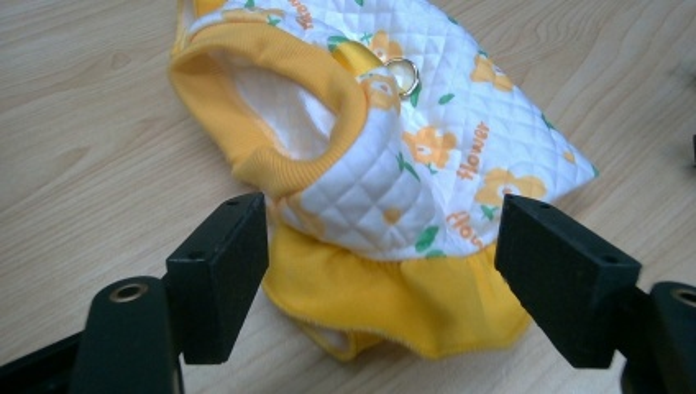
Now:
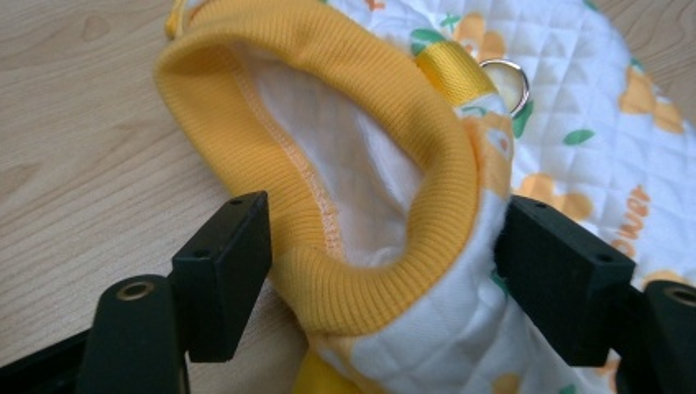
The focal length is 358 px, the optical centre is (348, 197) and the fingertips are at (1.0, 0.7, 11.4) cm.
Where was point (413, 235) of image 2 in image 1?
[332, 140]
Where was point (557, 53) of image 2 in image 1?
[433, 51]
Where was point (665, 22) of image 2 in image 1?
[526, 31]
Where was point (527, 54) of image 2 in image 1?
[416, 54]
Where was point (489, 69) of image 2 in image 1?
[394, 65]
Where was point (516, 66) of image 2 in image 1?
[409, 62]
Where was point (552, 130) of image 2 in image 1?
[432, 97]
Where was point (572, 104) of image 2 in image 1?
[442, 79]
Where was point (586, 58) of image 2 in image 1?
[449, 52]
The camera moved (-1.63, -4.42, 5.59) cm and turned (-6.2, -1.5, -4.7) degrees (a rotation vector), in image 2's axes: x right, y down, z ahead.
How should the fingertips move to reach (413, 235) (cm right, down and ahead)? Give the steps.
In image 1: (332, 140)
Lens distortion: small
Without the rotation = (332, 140) rotated by (6.2, 1.5, 4.7) degrees = (348, 99)
Disparity in y = 99 - 235 = -136 px
Pixels from centre = 99 - 197 = -98 px
Depth = (focal length * move down - pixels from centre * move ahead) / disparity = (358 * (-4.42) - (-98) * 5.59) / (-136) = (-1582.36 - (-547.82)) / (-136) = -1034.54 / (-136) = 7.6 cm
Right of the camera = (x - centre x) * depth / focal length = (413 - 348) * 7.6 / 358 = 1.4 cm
Down from the camera = (y - centre y) * depth / focal length = (235 - 197) * 7.6 / 358 = 0.8 cm
Offset = (right, down, depth) - fingertips = (1.4, 0.8, 7.6) - (1.0, 0.7, 11.4) = (0.4, 0.1, -3.8) cm
Is that point where the fingertips would close? maybe
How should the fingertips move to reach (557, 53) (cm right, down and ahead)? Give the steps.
In image 1: (433, 51)
Lens distortion: small
Without the rotation = (433, 51) rotated by (6.2, 1.5, 4.7) degrees = (462, 11)
Disparity in x = 462 - 557 = -95 px
Pixels from centre = 462 - 348 = 114 px
Depth = (focal length * move right - pixels from centre * move ahead) / disparity = (358 * (-1.63) - 114 * 5.59) / (-95) = (-583.54 - 637.26) / (-95) = -1220.8 / (-95) = 12.9 cm
Right of the camera = (x - centre x) * depth / focal length = (557 - 348) * 12.9 / 358 = 7.5 cm
Down from the camera = (y - centre y) * depth / focal length = (53 - 197) * 12.9 / 358 = -5.2 cm
Offset = (right, down, depth) - fingertips = (7.5, -5.2, 12.9) - (1.0, 0.7, 11.4) = (6.5, -5.9, 1.5) cm
Is that point where the fingertips would close? no
